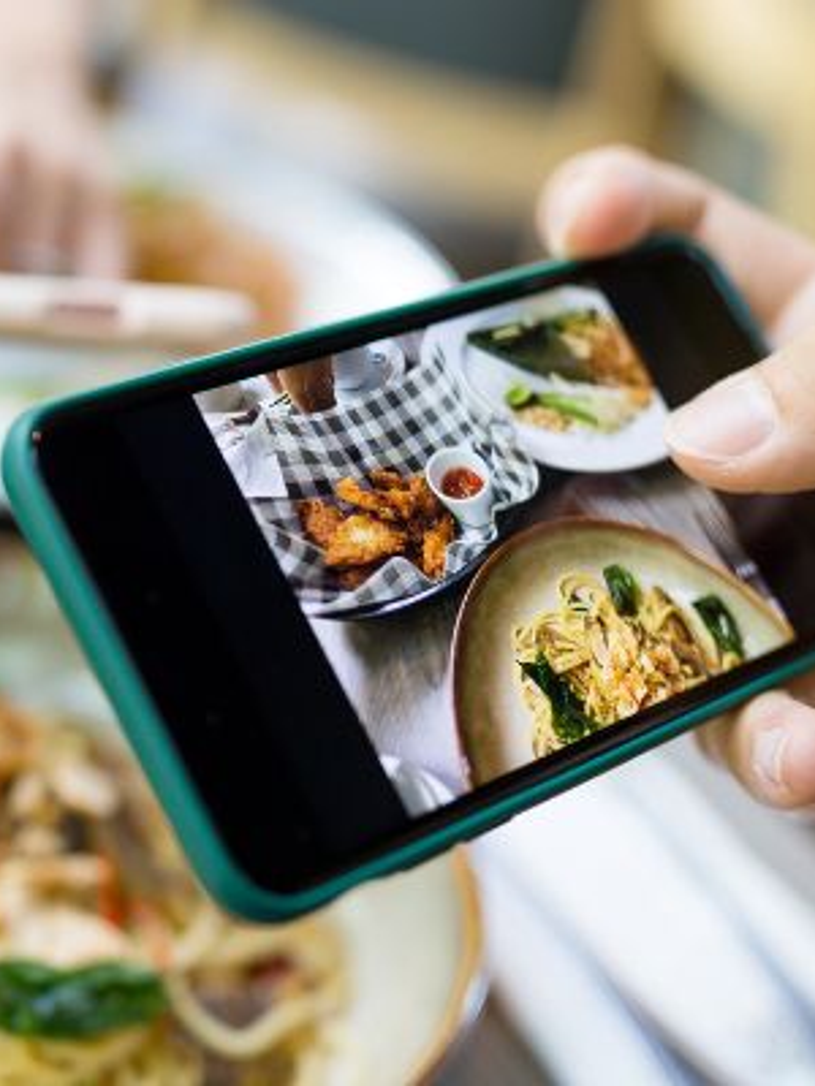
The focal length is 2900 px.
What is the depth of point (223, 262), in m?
0.758
